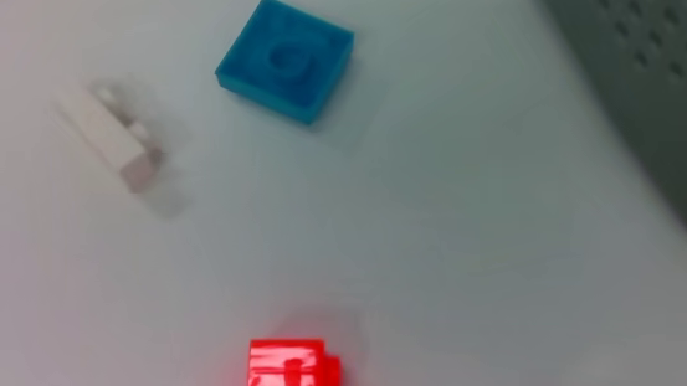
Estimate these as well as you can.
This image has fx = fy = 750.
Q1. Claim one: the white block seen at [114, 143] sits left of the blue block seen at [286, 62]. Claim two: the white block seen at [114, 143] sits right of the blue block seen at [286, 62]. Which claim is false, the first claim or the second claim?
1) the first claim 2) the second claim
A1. 2)

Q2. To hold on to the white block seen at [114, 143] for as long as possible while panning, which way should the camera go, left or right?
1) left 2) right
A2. 1)

